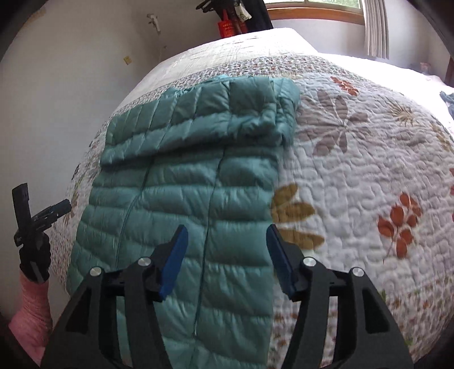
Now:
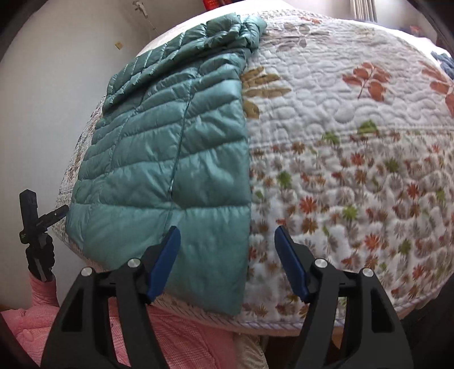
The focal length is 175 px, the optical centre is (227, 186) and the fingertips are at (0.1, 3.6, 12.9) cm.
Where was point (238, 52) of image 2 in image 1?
[271, 157]
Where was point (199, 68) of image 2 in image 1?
[219, 168]
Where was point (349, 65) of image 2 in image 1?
[388, 196]
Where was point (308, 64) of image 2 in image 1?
[348, 189]
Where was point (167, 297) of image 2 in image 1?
out of view
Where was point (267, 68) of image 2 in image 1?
[301, 188]
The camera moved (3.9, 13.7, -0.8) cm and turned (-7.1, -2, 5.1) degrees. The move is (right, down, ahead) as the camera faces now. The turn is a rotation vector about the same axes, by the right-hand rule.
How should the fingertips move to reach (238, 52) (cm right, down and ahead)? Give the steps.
Match in image 1: (271, 157)
Lens distortion: too large to triangulate
Depth ≈ 20.8 cm
Right of the camera ≈ 1.7 cm
Down from the camera ≈ -20.3 cm
Offset = (right, down, depth) - fingertips = (1.7, -20.3, 20.8) - (0.1, 3.6, 12.9) = (1.6, -23.9, 7.9) cm
Between the fingers? no
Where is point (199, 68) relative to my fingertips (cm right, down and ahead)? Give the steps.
Match in image 1: (219, 168)
Lens distortion: too large to triangulate
Depth ≈ 22.3 cm
Right of the camera ≈ -4.4 cm
Down from the camera ≈ -18.2 cm
Offset = (right, down, depth) - fingertips = (-4.4, -18.2, 22.3) - (0.1, 3.6, 12.9) = (-4.5, -21.8, 9.4) cm
Between the fingers? no
